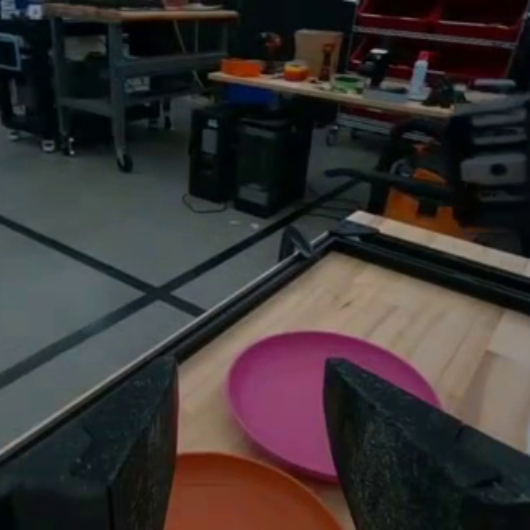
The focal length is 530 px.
- Quick sanity check: is the magenta plate at (x=286, y=388) closer than 20 cm to the end effector tips?
- No.
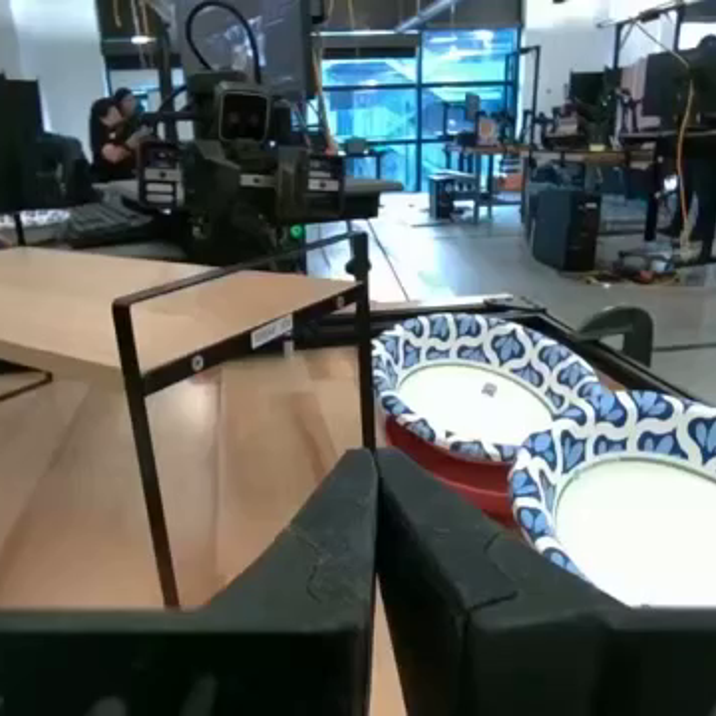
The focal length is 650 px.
- Quick sanity check: is the lone plate at (x=709, y=522) closer than 20 cm to the end effector tips?
- No.
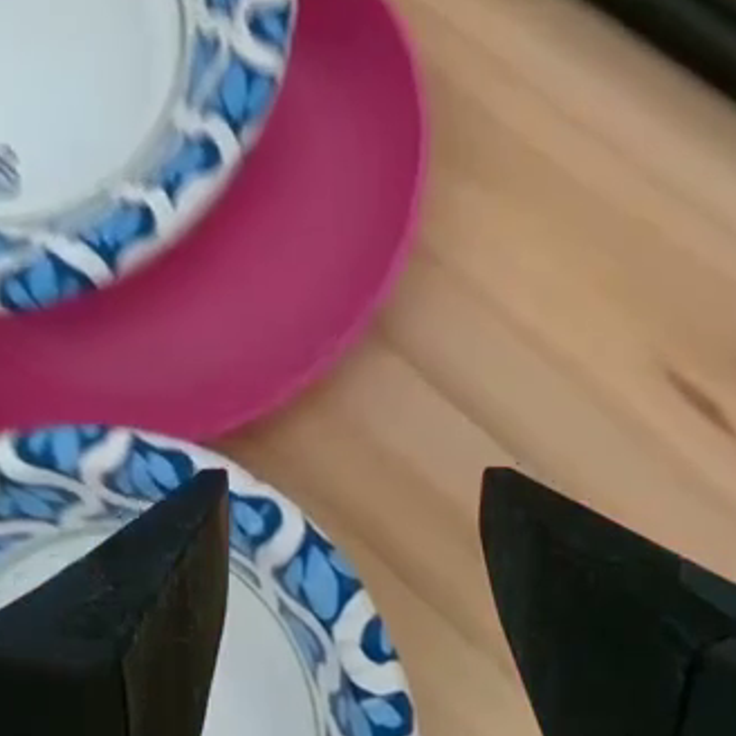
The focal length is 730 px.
- Quick sanity check: is the blue-and-white patterned round plate at (x=261, y=654) closer than 9 cm to the end effector tips?
- No.
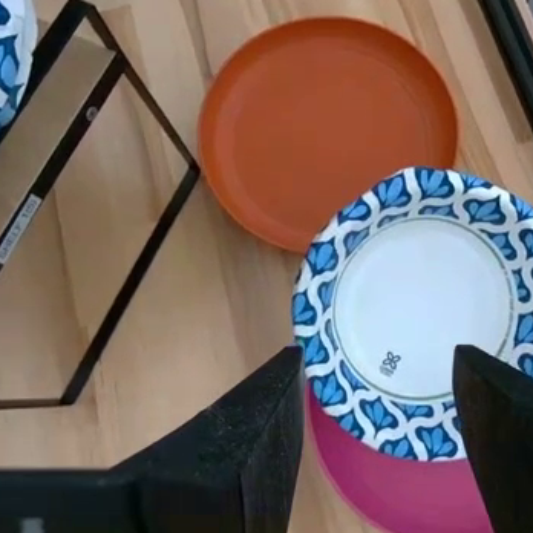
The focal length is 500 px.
- Quick sanity check: is the magenta plate at (x=389, y=490) closer than 38 cm to the end effector tips?
- Yes.
